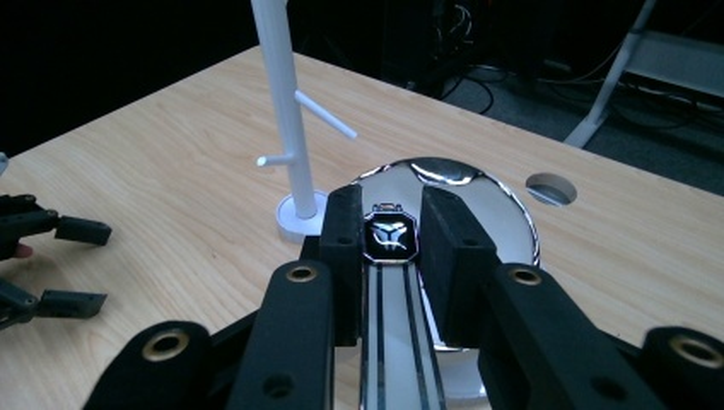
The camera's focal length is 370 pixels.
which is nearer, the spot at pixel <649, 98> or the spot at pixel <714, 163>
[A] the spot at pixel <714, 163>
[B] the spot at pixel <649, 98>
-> A
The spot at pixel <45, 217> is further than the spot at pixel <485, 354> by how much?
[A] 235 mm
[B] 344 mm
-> A
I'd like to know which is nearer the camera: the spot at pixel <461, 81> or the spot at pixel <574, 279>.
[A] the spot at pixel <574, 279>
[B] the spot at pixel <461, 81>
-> A
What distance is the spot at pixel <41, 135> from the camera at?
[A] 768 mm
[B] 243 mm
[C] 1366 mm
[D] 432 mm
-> A
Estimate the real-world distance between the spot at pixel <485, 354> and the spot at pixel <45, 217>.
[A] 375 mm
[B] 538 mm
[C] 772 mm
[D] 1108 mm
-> A
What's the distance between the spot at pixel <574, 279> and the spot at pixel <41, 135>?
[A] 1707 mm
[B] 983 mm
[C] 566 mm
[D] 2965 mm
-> B
